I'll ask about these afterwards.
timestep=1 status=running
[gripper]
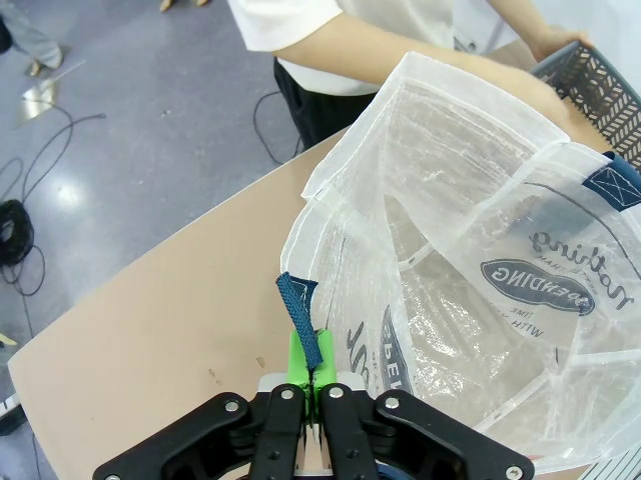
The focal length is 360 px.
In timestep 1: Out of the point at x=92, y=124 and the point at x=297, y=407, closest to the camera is the point at x=297, y=407.
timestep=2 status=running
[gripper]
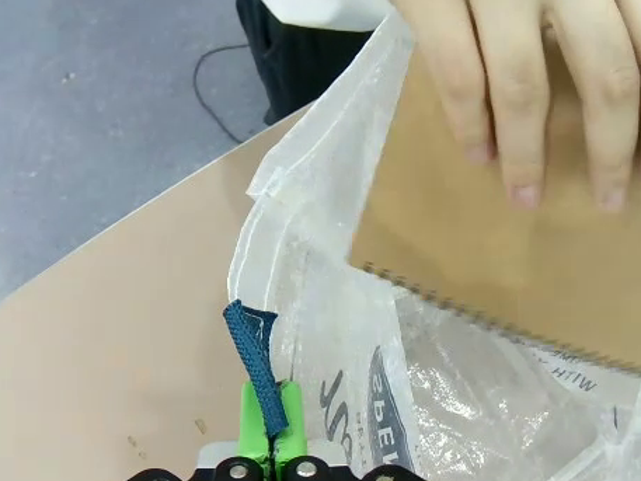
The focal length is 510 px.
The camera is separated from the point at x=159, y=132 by 1.50 m.
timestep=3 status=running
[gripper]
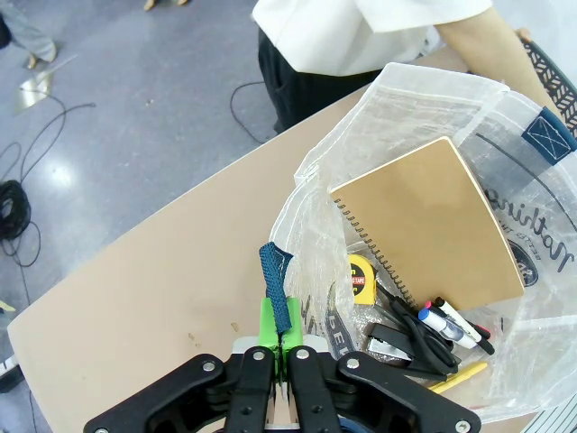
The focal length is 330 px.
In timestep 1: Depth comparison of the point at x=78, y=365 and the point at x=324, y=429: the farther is the point at x=78, y=365.
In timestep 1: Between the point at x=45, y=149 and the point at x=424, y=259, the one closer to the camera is the point at x=424, y=259.
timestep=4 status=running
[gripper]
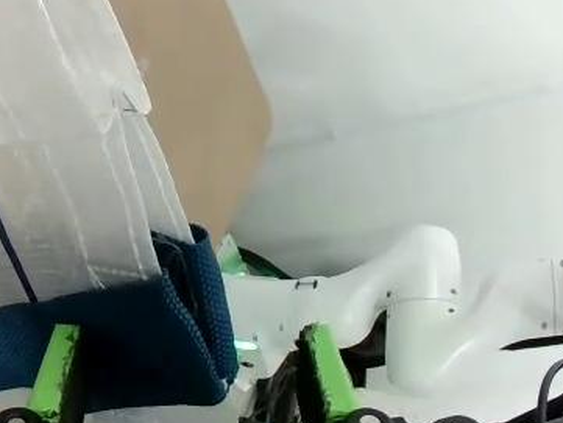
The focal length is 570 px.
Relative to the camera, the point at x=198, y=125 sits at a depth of 0.65 m.
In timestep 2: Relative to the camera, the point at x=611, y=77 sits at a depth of 0.13 m.
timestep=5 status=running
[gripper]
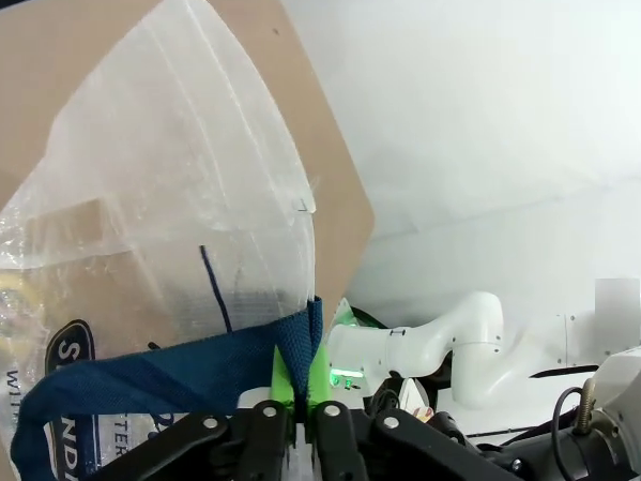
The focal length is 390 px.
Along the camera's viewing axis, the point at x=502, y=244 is 1.21 m out.
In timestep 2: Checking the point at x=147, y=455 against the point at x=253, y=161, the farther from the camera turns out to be the point at x=253, y=161.
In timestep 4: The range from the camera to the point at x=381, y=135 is 1.30 m.
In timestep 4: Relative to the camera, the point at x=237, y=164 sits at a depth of 0.72 m.
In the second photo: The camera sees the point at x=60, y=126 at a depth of 1.50 m.
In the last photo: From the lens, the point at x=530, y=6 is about 0.70 m away.
